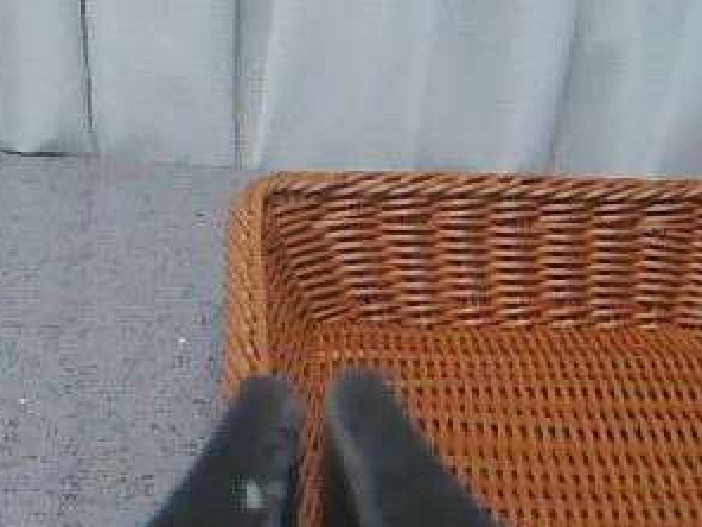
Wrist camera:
- which one closer to camera, the surface at (420,269) or the surface at (456,445)? Reply in plain English.
- The surface at (456,445), I think.
- What's the depth to the surface at (193,124)? Reply in plain English.
- Roughly 65.2 centimetres from the viewpoint.
- For this image, is the surface at (141,466) less than 64 centimetres away from the camera? (yes/no)
- yes
- Could you estimate how far the surface at (563,283) is from the camera? Reply in plain English.
- The depth is 50.2 centimetres.
- What's the camera's distance to the surface at (503,229)? Reply in plain English.
- Around 49.6 centimetres.
- Find the distance between the surface at (117,331) and the camera. Reply in plain English.
- About 49.1 centimetres from the camera.
- what is distance between the surface at (141,466) and the surface at (563,283)
Reply in plain English.
- roughly 19.7 centimetres
